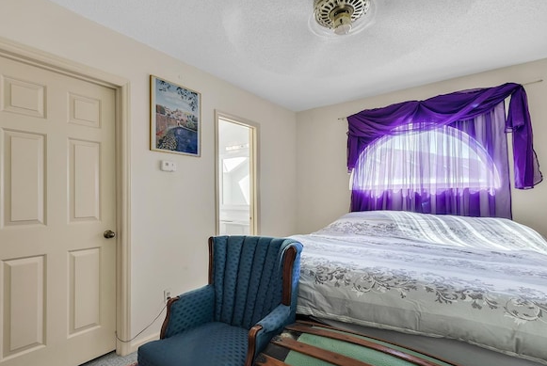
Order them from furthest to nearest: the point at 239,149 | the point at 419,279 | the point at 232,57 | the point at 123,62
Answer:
the point at 239,149
the point at 232,57
the point at 123,62
the point at 419,279

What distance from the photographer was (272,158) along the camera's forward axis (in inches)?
141

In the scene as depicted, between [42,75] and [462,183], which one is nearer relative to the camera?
[42,75]

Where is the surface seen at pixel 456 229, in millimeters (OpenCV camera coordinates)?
(1665, 418, 2437)

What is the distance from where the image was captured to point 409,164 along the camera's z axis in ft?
10.2

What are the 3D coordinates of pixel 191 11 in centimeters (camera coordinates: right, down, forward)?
(-56, -117, 176)

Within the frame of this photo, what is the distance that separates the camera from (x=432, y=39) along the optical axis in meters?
2.10

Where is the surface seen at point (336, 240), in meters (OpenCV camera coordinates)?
(0.56, 0.51, 2.38)

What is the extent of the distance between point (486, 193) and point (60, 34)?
3.85 metres

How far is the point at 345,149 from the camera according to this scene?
11.8ft

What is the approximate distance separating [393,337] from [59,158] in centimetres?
224

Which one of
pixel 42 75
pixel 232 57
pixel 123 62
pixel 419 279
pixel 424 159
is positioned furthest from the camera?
pixel 424 159

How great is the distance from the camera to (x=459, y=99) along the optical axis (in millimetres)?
2810

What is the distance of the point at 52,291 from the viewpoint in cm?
170

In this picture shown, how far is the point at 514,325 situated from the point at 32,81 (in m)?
2.80

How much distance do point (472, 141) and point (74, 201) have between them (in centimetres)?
363

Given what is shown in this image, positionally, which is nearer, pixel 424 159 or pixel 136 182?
pixel 136 182

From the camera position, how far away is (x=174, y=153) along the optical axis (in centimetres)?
235

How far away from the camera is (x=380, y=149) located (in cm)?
331

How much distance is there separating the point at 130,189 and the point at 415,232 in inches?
99.6

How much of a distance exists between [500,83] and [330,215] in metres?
2.34

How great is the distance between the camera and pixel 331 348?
47.0 inches
